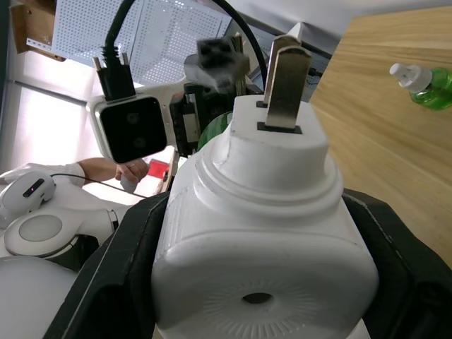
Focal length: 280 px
Can u tell how long the white cap is
(Unit: cm) No need to be exact. -> 4
Measure the straight-line distance from the bottle at (429, 86) to the white cap at (414, 78). (Unit: cm) No need to be exact. -> 2
Estimate how far from the lens the white cap is. (Unit: cm) No need to be exact. -> 31
